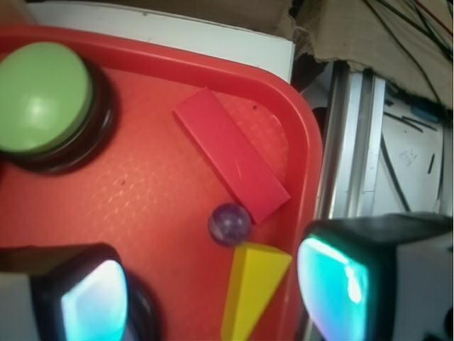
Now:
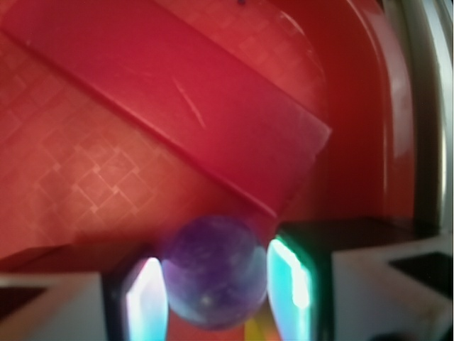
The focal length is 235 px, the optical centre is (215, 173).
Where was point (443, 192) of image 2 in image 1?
[332, 206]
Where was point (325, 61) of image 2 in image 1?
[288, 140]
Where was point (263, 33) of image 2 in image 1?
[262, 124]
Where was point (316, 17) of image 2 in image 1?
[286, 121]
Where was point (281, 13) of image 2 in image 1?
[272, 116]
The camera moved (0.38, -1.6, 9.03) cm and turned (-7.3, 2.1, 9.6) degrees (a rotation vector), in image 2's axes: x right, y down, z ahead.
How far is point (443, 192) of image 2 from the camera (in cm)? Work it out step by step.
In image 1: (332, 206)
Lens distortion: too large to triangulate
Depth by eye ≈ 6.2 cm
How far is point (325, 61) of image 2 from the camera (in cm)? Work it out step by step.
In image 1: (288, 140)
Lens distortion: too large to triangulate
Depth by eye ≈ 7.5 cm
